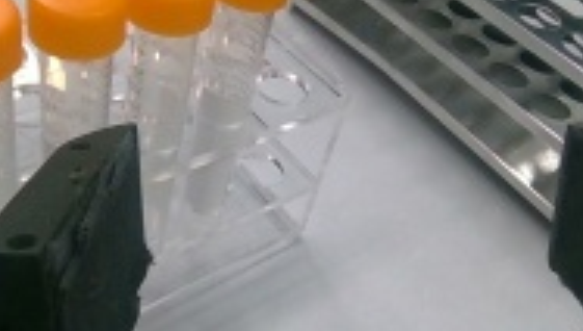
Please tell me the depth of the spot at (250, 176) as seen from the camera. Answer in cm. 26.7
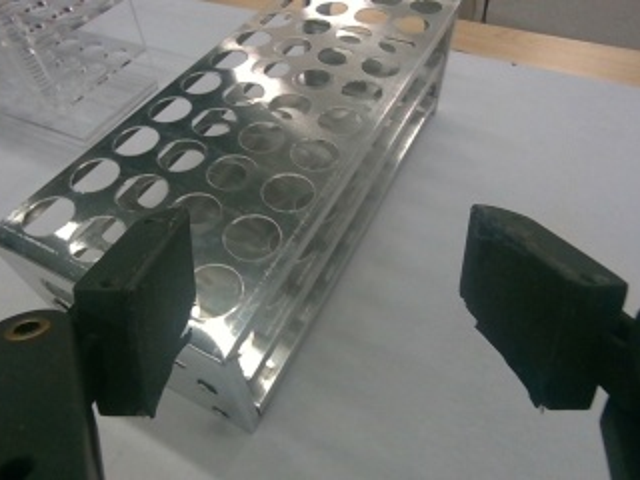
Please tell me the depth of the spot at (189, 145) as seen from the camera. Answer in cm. 17.3
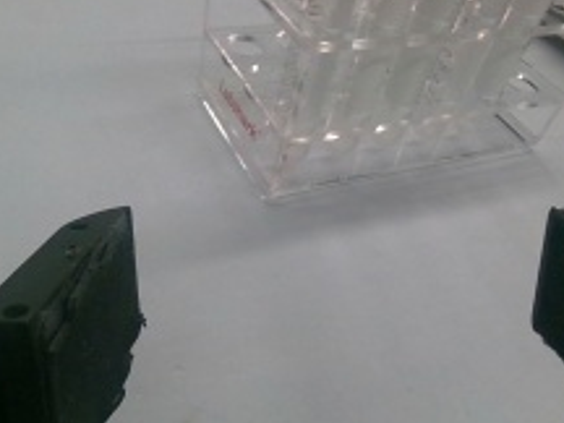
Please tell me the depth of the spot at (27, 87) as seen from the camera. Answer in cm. 25.1
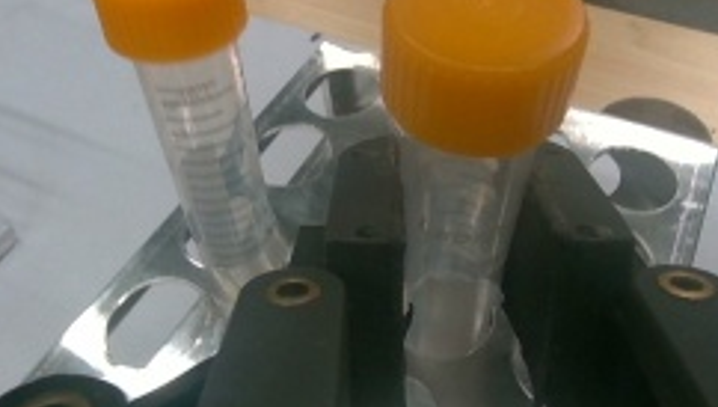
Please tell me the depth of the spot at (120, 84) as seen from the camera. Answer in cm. 28.3
